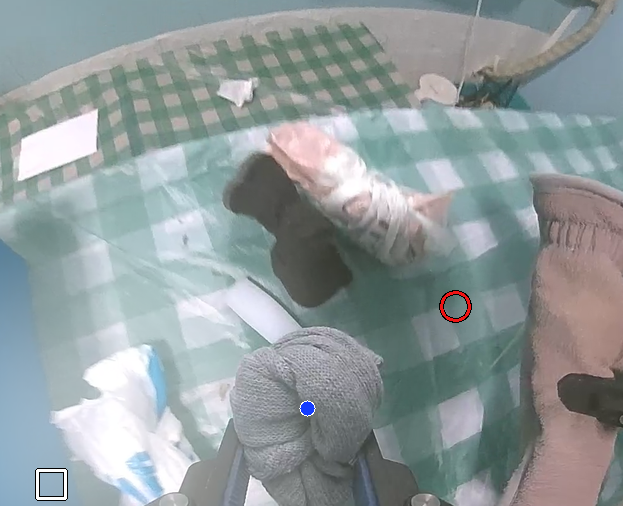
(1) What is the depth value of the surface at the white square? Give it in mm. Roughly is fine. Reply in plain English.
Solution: It's 148 mm away.
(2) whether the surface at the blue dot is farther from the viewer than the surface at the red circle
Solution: No
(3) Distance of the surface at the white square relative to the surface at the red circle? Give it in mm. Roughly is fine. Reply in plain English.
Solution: About 282 mm.
